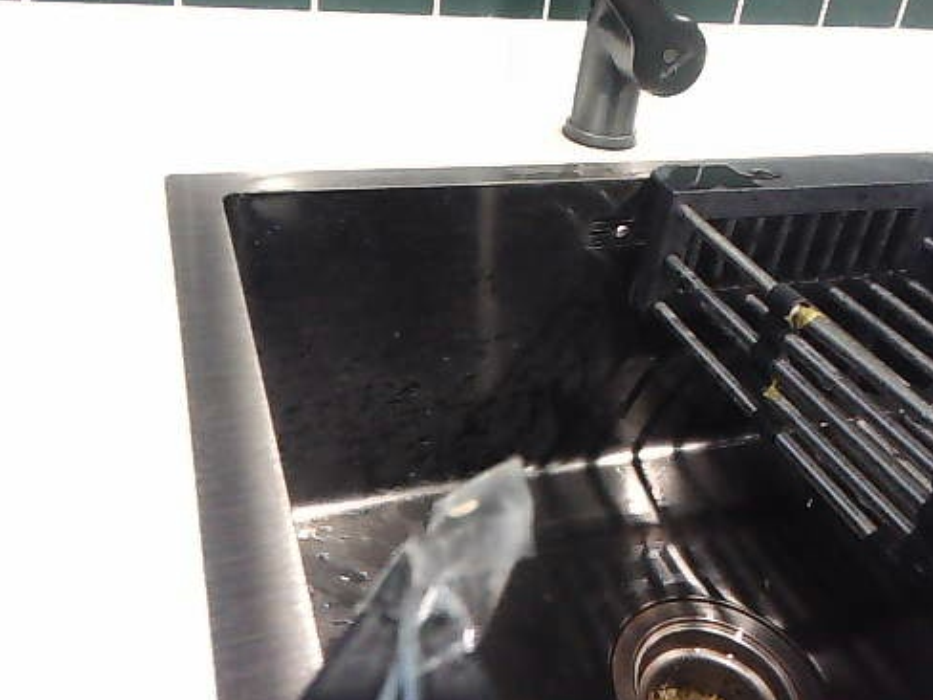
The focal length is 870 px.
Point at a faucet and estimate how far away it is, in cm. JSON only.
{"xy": [641, 48], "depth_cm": 45.3}
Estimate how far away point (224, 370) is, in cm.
29.2
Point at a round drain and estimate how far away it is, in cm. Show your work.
Location: (693, 653)
Edges: (614, 654), (802, 654)
Span in the image = 802 − 614 = 188 px
Physical span ≈ 10.2 cm
Depth = focal length × physical span / span in the image = 870 × 10.2 / 188 = 47.2 cm
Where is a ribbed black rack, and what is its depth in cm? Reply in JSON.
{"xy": [899, 335], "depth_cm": 53.0}
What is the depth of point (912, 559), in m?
0.340
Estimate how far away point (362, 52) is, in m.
0.543
